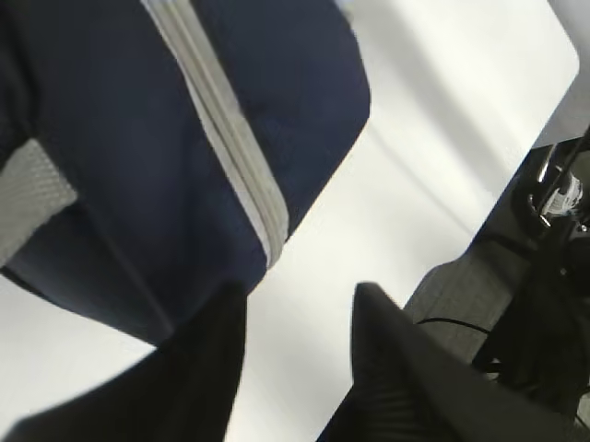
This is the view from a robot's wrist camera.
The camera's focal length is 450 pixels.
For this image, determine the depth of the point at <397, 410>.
83 millimeters

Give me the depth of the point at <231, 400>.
107 millimeters

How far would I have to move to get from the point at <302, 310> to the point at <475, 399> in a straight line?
313 millimeters

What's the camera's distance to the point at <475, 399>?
68 millimeters

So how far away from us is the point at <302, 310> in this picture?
375 millimeters

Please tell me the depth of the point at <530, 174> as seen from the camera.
1443 millimeters

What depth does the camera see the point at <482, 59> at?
532 millimeters

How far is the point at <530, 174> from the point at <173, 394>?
1578 millimeters

